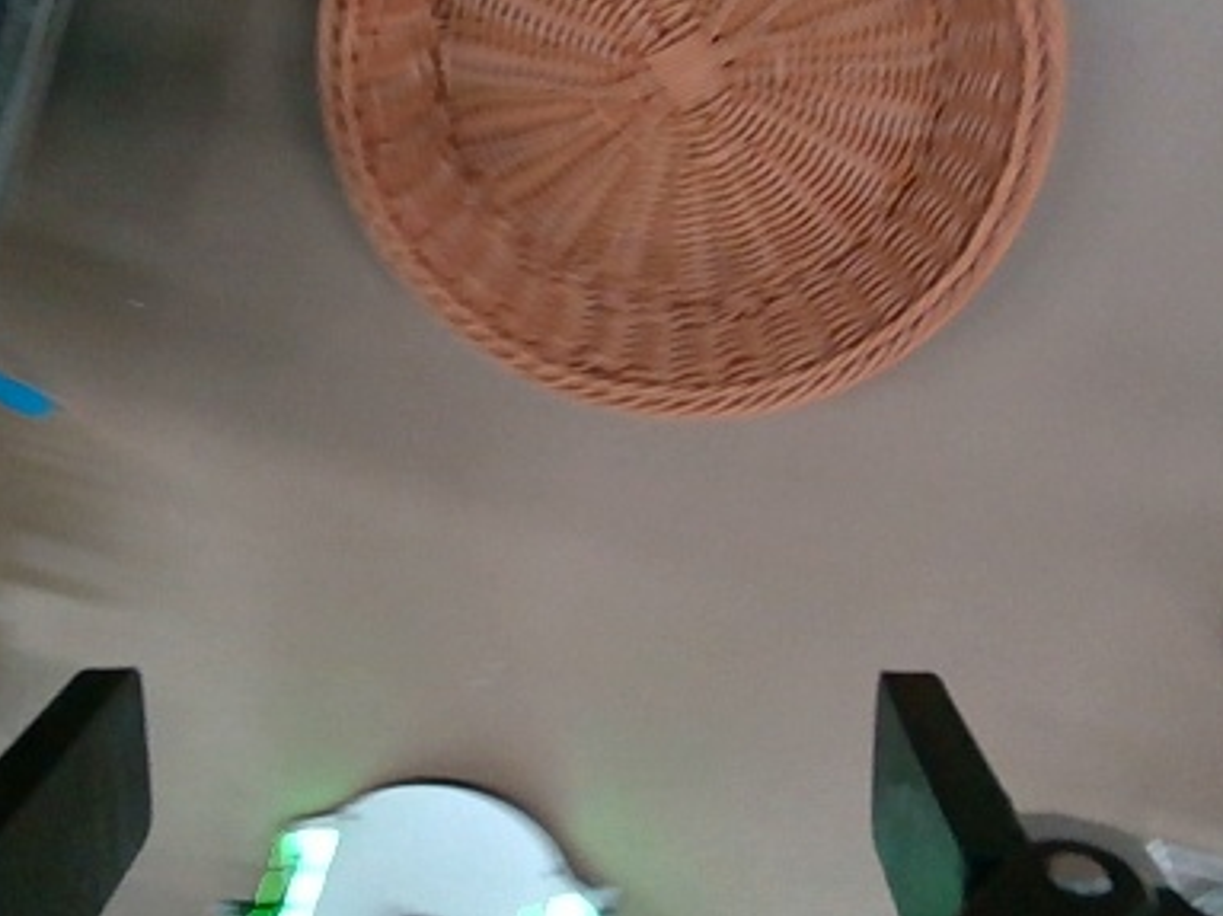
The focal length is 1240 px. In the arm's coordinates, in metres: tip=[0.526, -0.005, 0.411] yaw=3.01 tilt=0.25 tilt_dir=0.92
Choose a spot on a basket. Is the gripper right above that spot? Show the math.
Basket: pixel (688, 43)
Going straight down, the gripper lands at: (691, 74)
Gap right in the picture ≈ -0.002 m
Gap up in the picture ≈ 0.014 m
Picture right, in the arm's axes = (cos(yaw), sin(yaw)) = (cos(3.01), sin(3.01)) = (-0.991, 0.131)
Picture up, in the arm's axes = (-sin(yaw), cos(yaw)) = (-0.131, -0.991)
Move = gap right × picture right + gap up × picture up = -0.002 × (-0.991, 0.131) + 0.014 × (-0.131, -0.991) = (0.000, -0.014) m
Goal = tip + move = (0.526, -0.005) + (0.000, -0.014) = (0.526, -0.019) m
Distance to move = √(0.000² + (-0.014)²) = 0.014 m
Lined up (within 0.02 m)? 0.014 < 0.02, so yes
